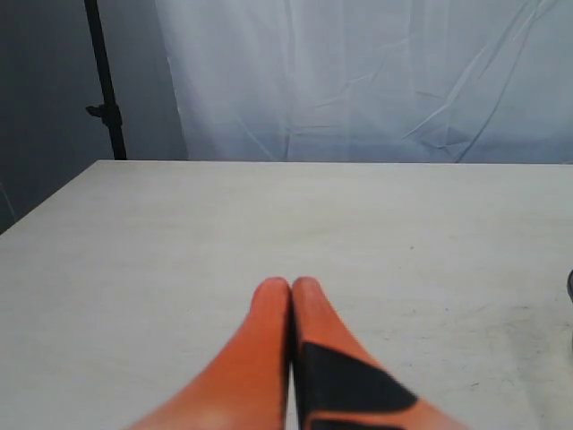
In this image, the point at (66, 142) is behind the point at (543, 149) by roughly 14.3 cm.
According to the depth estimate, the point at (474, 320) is 38.4 cm from the camera.
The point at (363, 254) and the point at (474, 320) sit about 12.9 cm from each other.
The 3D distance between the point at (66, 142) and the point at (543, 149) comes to 85.2 cm.
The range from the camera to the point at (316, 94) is 71.5 cm.
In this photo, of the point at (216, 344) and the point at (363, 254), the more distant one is the point at (363, 254).
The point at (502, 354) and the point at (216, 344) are 23.0 cm apart.
